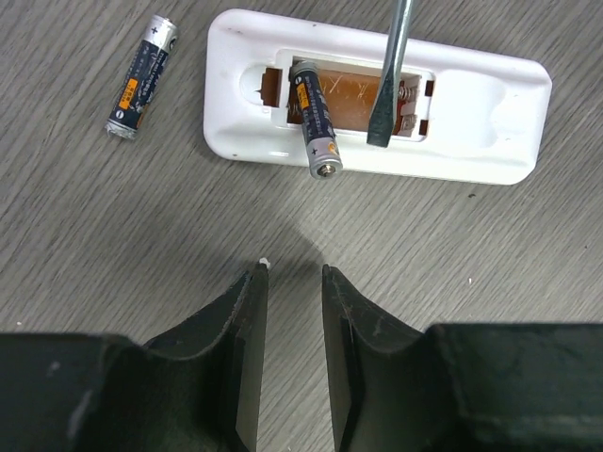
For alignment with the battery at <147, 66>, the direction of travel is left.
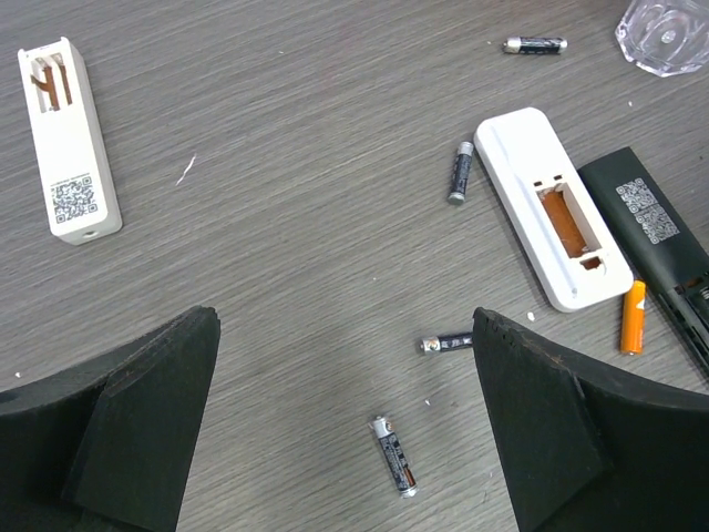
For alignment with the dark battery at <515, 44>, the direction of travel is right.
